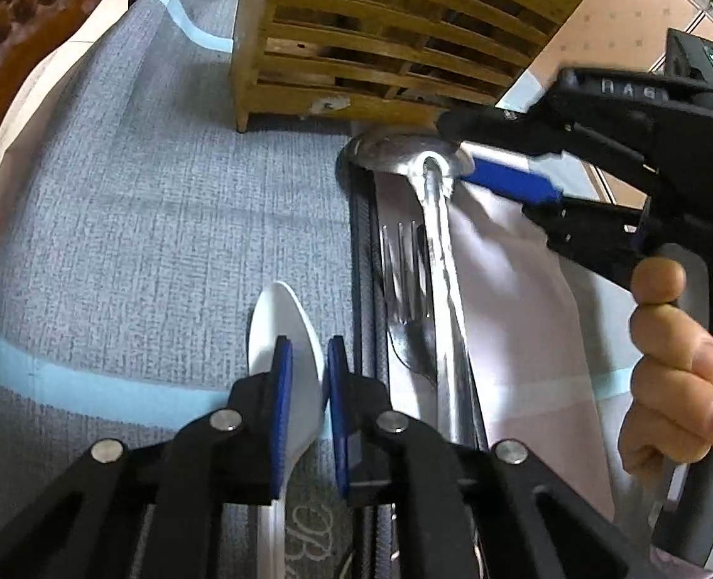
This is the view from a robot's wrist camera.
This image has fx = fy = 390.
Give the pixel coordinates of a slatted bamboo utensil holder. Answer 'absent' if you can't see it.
(403, 20)

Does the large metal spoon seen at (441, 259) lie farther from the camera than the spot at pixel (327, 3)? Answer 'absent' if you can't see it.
Yes

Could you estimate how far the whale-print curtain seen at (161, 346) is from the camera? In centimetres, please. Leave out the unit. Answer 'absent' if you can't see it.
absent

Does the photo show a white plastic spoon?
Yes

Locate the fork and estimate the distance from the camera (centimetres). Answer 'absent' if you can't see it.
(403, 303), 16.5 centimetres

